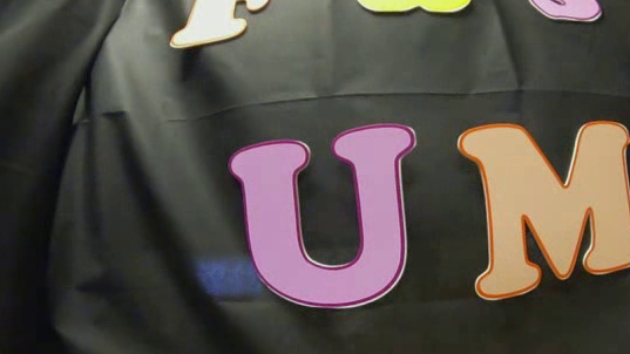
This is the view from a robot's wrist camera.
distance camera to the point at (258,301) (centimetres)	58.6
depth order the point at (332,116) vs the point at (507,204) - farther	point at (332,116)
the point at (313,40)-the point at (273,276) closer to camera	point at (273,276)
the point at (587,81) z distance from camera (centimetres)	55.1
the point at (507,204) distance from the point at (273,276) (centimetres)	38.8
